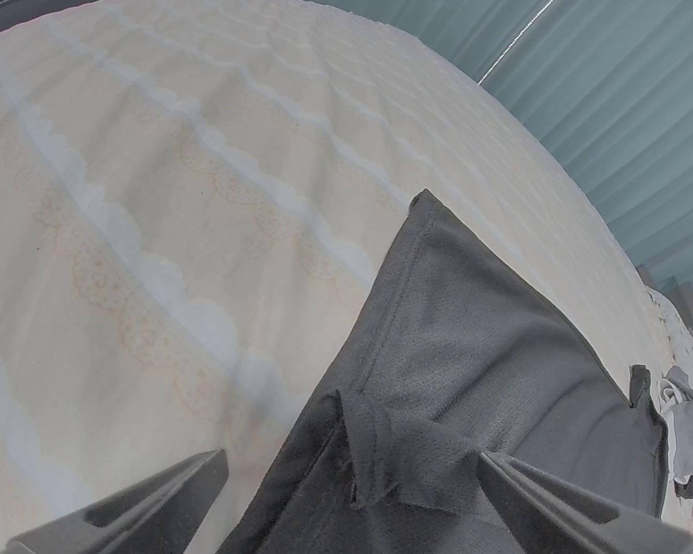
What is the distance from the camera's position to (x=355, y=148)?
7.98 inches

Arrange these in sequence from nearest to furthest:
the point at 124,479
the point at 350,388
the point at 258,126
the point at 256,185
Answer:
the point at 124,479, the point at 350,388, the point at 256,185, the point at 258,126

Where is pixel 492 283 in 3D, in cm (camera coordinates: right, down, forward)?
(9.9, 0.2, 17.5)

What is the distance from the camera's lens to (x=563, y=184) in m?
0.634

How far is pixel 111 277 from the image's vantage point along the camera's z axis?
87 millimetres

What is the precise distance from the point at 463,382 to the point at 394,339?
0.141 ft

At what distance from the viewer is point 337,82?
26.3 centimetres

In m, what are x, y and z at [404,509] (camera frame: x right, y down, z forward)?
(0.021, 0.084, 0.078)

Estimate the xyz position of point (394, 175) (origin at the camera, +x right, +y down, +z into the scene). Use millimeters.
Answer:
(35, -78, 206)

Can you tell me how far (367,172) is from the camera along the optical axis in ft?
0.631

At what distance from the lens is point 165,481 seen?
2.09 inches

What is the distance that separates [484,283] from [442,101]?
0.391m

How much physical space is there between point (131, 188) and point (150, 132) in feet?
0.155

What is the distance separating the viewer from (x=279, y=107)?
0.193 meters

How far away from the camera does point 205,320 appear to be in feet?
0.320

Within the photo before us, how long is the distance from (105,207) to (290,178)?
0.096 meters

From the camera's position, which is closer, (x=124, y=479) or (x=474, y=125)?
(x=124, y=479)

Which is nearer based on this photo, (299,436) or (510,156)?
(299,436)

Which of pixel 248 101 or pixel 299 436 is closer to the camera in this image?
pixel 299 436

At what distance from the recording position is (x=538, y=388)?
0.146 metres

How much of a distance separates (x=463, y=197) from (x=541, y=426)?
0.651 feet

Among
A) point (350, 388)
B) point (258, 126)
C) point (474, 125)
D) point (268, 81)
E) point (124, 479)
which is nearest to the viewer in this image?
point (124, 479)

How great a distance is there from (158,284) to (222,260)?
2.9 centimetres
